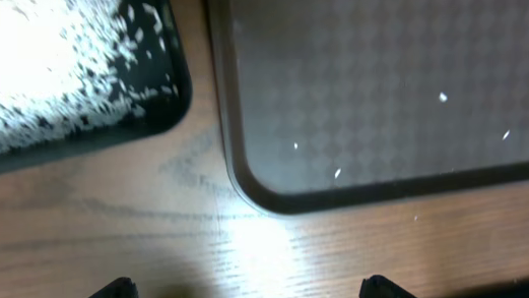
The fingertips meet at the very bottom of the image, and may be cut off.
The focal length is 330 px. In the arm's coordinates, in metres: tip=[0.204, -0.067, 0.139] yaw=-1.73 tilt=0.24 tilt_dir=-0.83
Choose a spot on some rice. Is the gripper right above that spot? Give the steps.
Rice: pixel (13, 95)
Spot straight below the gripper: (216, 169)
Offset right in the picture: about -0.124 m
Offset up in the picture: about 0.051 m
Picture right, in the arm's axes = (cos(yaw), sin(yaw)) = (cos(-1.73), sin(-1.73)) = (-0.159, -0.987)
Picture up, in the arm's axes = (-sin(yaw), cos(yaw)) = (0.987, -0.159)
Move = offset right * picture right + offset up * picture up = -0.124 * (-0.159, -0.987) + 0.051 * (0.987, -0.159) = (0.070, 0.114) m
New position = tip + move = (0.204, -0.067) + (0.070, 0.114) = (0.274, 0.047) m
Length of the move = sqrt(0.070^2 + 0.114^2) = 0.134 m
Lined up (within 0.02 m)? 0.134 >= 0.02, so no
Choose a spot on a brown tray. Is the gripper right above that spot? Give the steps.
Brown tray: pixel (394, 100)
Spot straight below the gripper: (216, 169)
Offset right in the picture: about 0.127 m
Offset up in the picture: about 0.050 m
Picture right, in the arm's axes = (cos(yaw), sin(yaw)) = (cos(-1.73), sin(-1.73)) = (-0.159, -0.987)
Picture up, in the arm's axes = (-sin(yaw), cos(yaw)) = (0.987, -0.159)
Move = offset right * picture right + offset up * picture up = 0.127 * (-0.159, -0.987) + 0.050 * (0.987, -0.159) = (0.029, -0.133) m
New position = tip + move = (0.204, -0.067) + (0.029, -0.133) = (0.233, -0.200) m
Length of the move = sqrt(0.029^2 + (-0.133)^2) = 0.136 m
Lined up (within 0.02 m)? 0.136 >= 0.02, so no
